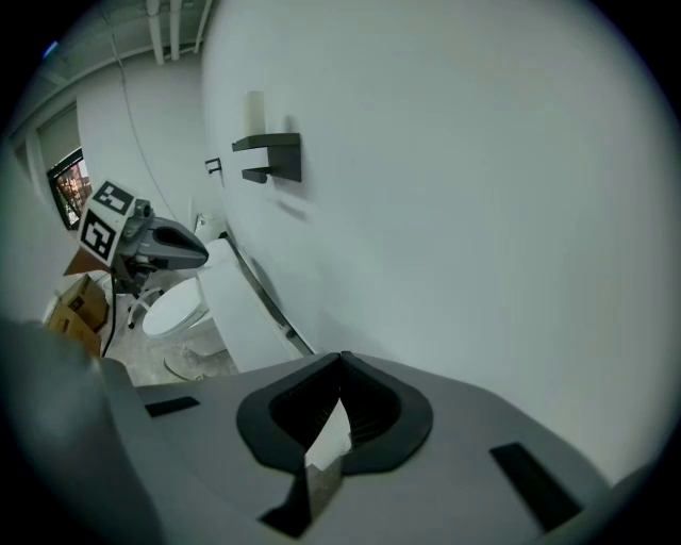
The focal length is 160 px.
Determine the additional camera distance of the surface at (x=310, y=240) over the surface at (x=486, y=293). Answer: approximately 23.3 cm
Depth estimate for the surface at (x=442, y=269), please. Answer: approximately 18.0 cm
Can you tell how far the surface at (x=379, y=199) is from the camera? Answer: approximately 20.2 cm
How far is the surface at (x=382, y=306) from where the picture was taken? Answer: approximately 29.1 cm
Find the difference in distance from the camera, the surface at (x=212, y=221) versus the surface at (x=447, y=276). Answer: approximately 110.6 cm
